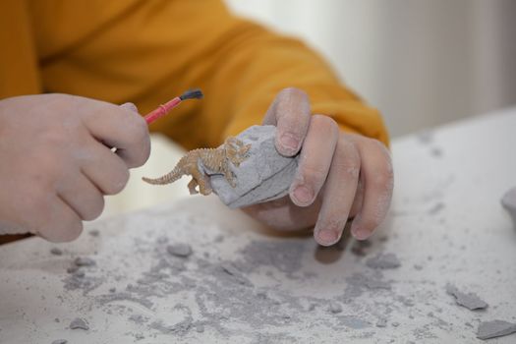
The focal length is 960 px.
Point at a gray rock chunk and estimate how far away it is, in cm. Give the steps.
Position in the image: (257, 171)
Edge pixels: (228, 205), (275, 127)
Size in pixels = √((275 - 228)² + (205 - 127)²) = 91 px
True size ≈ 4.4 cm
Distance = focal length × true size / size in pixels = 960 × 4.4 / 91 = 46.4 cm
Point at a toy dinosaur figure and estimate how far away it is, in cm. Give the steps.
Position in the image: (208, 163)
Edge pixels: (149, 183), (250, 147)
Size in pixels = √((250 - 149)² + (183 - 147)²) = 107 px
True size ≈ 5.0 cm
Distance = focal length × true size / size in pixels = 960 × 5.0 / 107 = 44.9 cm
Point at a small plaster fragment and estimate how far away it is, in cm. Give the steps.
Position in the image: (466, 299)
Edge pixels: (446, 288), (485, 308)
Size in pixels = √((485 - 446)² + (308 - 288)²) = 44 px
True size ≈ 2.0 cm
Distance = focal length × true size / size in pixels = 960 × 2.0 / 44 = 43.6 cm
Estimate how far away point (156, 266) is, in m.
0.480
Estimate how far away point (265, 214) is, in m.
0.499
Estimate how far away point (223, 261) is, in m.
0.489
